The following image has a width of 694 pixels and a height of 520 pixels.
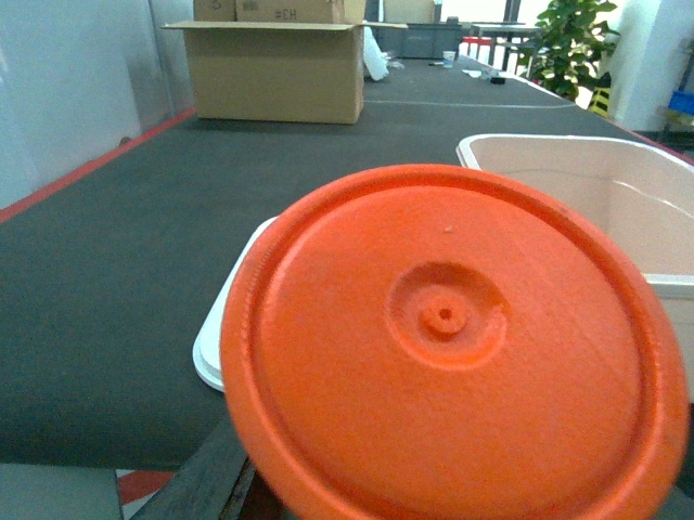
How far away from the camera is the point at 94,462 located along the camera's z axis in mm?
366

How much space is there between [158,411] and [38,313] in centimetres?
21.7

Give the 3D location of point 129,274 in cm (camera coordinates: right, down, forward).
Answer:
(-28.5, 0.6, 54.5)

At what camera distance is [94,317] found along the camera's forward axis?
471 mm

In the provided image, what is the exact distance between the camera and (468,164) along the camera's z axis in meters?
0.44

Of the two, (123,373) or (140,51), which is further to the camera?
(140,51)

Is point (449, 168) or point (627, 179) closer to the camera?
point (449, 168)

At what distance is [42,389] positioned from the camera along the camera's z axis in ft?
1.27

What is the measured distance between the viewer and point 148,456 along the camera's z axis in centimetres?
36.3

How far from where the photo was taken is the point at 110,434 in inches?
14.41

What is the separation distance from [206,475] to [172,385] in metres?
0.36

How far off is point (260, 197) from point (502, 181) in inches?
28.77

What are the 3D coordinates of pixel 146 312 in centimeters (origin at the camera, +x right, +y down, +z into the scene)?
(-23.2, 4.7, 47.9)

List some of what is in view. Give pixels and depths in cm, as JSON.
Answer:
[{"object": "capacitor", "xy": [455, 348], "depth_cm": 7.2}]

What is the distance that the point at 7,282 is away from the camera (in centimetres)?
52.7

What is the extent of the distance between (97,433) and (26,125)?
2.235 feet

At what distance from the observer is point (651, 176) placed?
0.49 m
